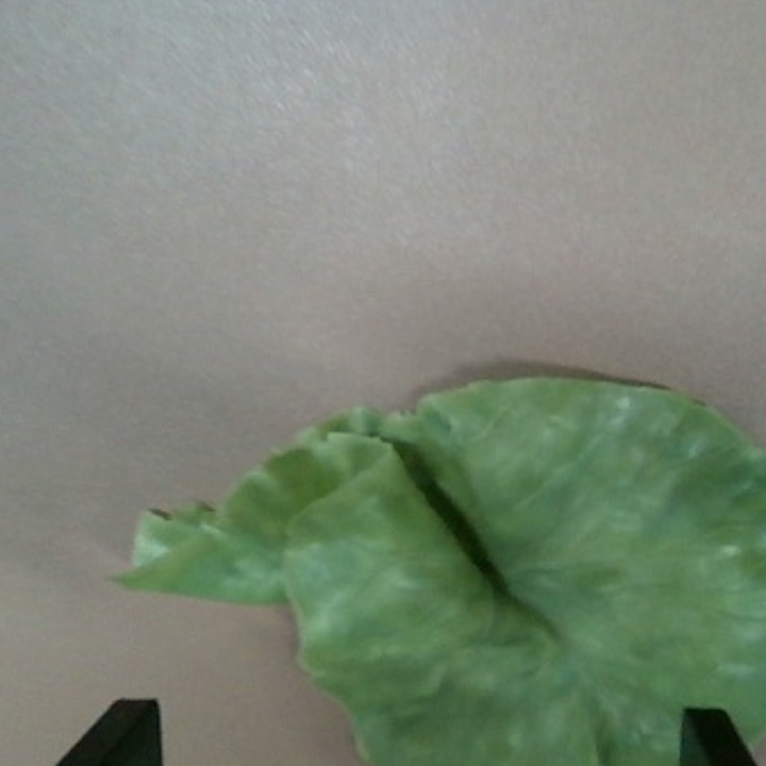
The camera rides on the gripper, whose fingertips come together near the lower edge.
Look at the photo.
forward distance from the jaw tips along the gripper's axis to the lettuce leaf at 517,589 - 0.028 m.
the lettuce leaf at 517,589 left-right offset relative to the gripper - Right 0.019 m.
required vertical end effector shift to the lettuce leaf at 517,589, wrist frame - Up 0.023 m.
